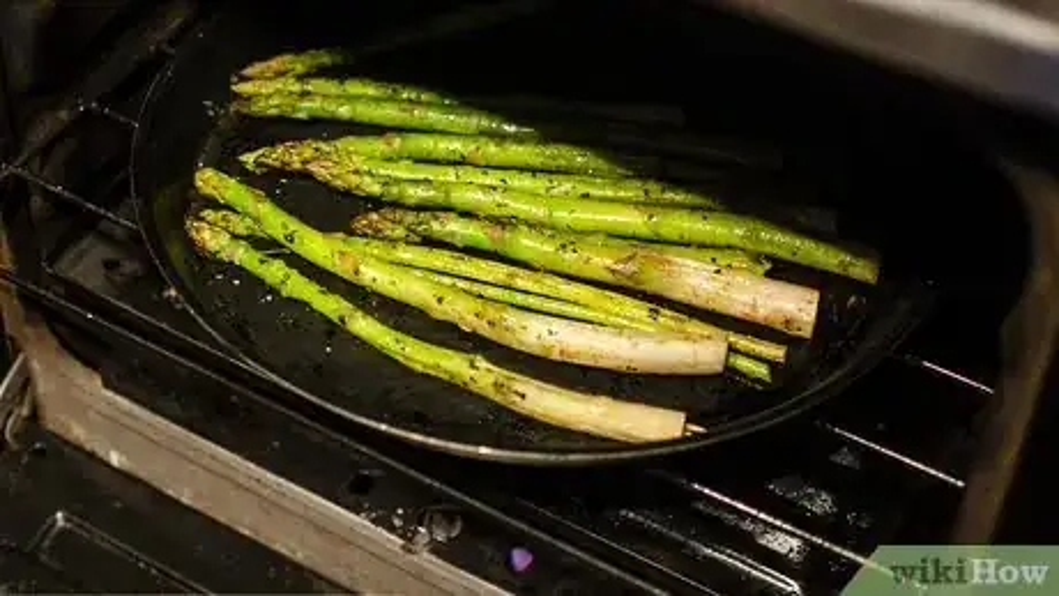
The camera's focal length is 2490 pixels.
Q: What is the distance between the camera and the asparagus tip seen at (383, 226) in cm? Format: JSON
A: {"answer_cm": 80.6}
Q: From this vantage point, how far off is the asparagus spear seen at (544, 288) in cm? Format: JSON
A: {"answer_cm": 78.7}
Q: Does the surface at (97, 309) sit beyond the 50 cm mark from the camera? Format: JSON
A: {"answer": true}
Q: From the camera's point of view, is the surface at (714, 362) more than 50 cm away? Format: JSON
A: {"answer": true}
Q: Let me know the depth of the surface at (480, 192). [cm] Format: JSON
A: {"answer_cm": 80.8}
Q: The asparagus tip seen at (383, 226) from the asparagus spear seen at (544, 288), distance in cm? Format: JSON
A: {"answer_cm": 5.9}
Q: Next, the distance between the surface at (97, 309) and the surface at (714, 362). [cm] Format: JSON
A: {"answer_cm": 21.7}
